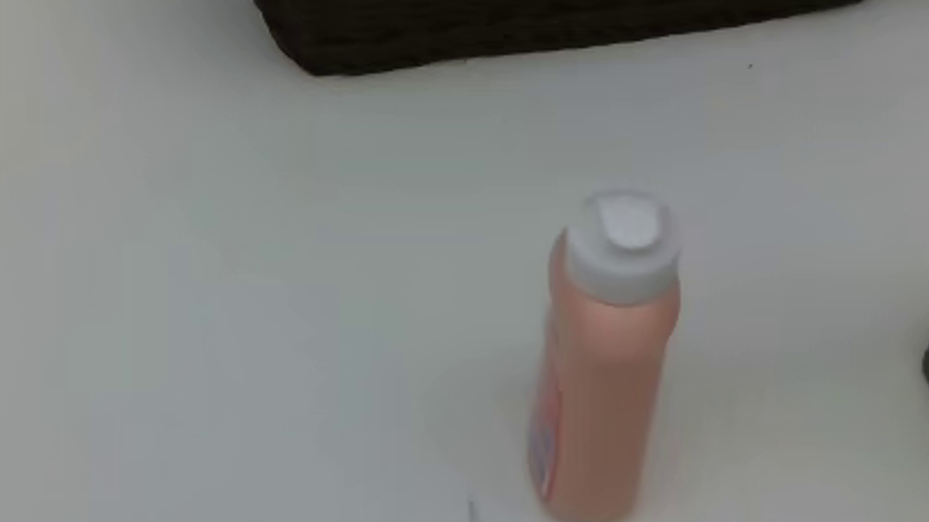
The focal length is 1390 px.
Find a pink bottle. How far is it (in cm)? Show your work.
Pixel: (610, 267)
Endpoints: (546, 351), (660, 364)
Span in pixels = sqrt((660 - 546)^2 + (364 - 351)^2) = 115 px
Physical span: about 3.1 cm
Distance = focal length * physical span / span in pixels = 1390 * 3.1 / 115 = 37.5 cm
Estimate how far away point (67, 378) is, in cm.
46.2
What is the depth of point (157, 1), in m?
0.573
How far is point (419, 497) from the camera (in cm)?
43.2
